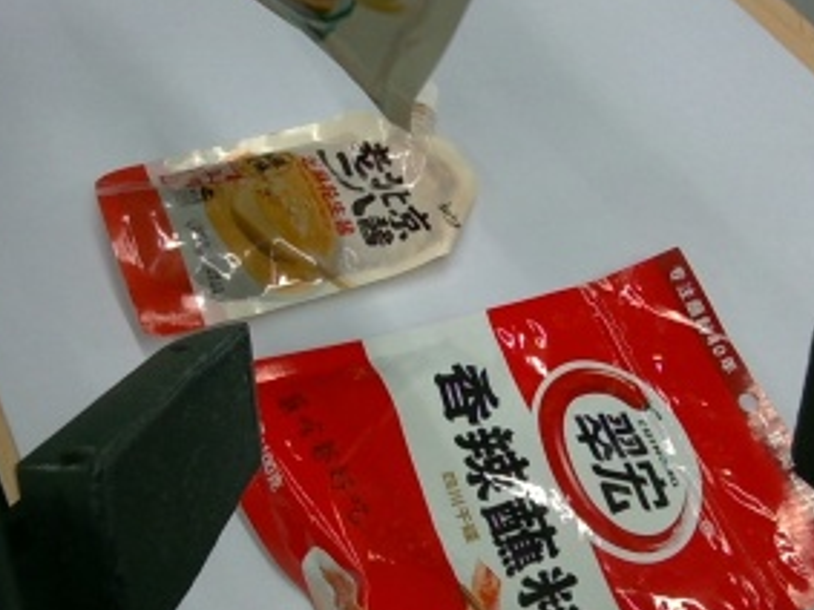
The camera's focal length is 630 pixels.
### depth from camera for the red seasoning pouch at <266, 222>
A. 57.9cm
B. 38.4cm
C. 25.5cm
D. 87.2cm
C.

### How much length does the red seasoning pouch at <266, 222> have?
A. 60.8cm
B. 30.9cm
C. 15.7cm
C.

